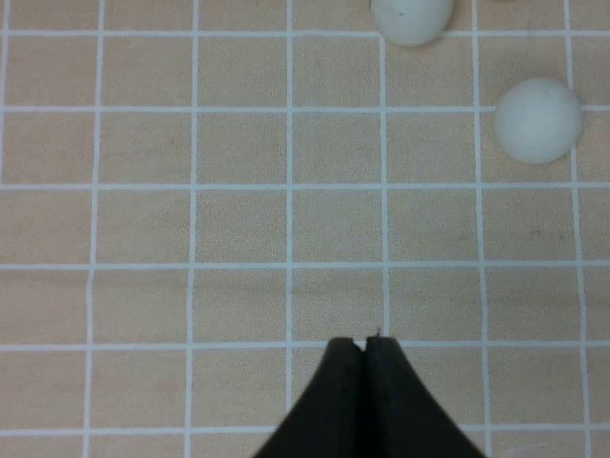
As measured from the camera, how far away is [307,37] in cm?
31.3

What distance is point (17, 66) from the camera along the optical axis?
0.320 metres

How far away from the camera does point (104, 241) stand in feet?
1.007

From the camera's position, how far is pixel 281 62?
0.313m

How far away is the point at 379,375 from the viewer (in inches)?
3.80

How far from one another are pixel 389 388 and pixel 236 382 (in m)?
0.214

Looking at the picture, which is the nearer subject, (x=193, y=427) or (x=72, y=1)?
(x=193, y=427)

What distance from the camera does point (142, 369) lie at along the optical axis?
299 millimetres

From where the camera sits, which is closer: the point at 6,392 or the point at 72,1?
the point at 6,392

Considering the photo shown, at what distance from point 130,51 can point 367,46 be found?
0.394 feet

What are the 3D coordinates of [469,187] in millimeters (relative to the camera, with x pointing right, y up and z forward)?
(82, 21, 300)

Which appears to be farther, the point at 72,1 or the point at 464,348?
the point at 72,1

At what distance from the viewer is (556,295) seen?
0.291 metres

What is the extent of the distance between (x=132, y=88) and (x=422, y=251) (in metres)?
0.167

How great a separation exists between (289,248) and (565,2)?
0.625ft

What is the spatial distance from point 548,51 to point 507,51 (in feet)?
0.070

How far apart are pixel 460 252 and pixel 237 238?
0.362 feet

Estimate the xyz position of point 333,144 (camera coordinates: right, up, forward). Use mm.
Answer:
(14, 42, 306)

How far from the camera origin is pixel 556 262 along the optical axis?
0.293 meters

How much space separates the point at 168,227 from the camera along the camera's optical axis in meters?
0.306

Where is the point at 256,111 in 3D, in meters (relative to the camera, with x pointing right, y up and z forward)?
(-0.024, 0.059, 0.310)
